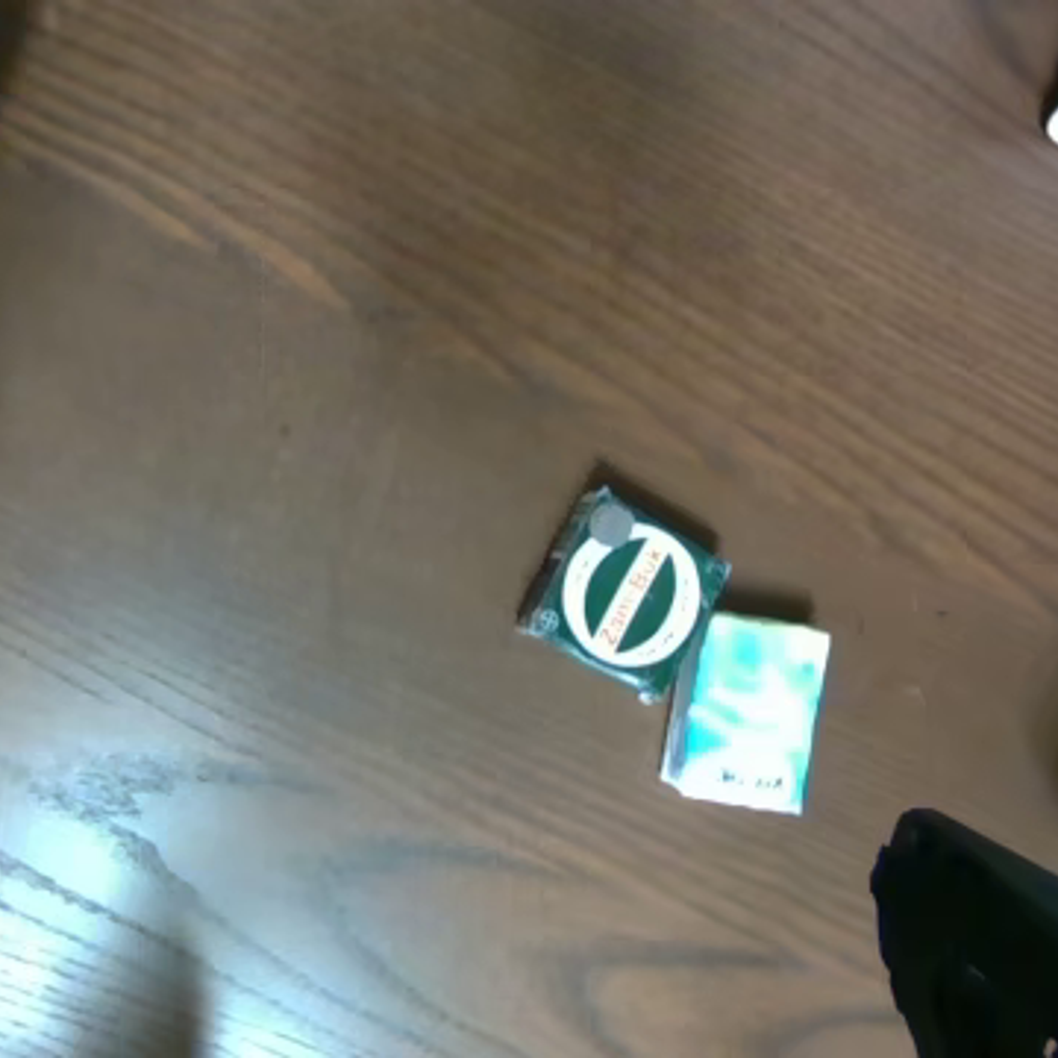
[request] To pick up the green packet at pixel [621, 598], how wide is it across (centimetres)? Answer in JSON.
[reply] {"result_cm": 6.6}
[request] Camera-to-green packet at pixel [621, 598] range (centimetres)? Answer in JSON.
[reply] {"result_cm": 37.7}
